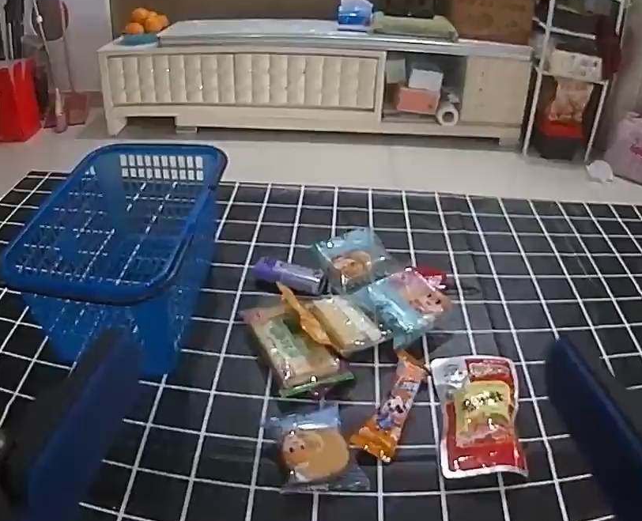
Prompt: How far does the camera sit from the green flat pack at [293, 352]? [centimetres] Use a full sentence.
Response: From the lens, the green flat pack at [293, 352] is about 44.3 cm away.

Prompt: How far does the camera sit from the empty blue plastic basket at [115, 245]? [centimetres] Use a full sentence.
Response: From the lens, the empty blue plastic basket at [115, 245] is about 59.5 cm away.

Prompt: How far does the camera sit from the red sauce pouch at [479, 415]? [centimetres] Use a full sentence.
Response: From the lens, the red sauce pouch at [479, 415] is about 38.9 cm away.

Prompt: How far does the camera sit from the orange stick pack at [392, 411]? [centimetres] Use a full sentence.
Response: From the lens, the orange stick pack at [392, 411] is about 39.5 cm away.

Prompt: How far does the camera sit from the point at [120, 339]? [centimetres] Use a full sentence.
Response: From the lens, the point at [120, 339] is about 10.2 cm away.

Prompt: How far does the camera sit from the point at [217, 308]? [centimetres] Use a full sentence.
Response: From the lens, the point at [217, 308] is about 51.9 cm away.

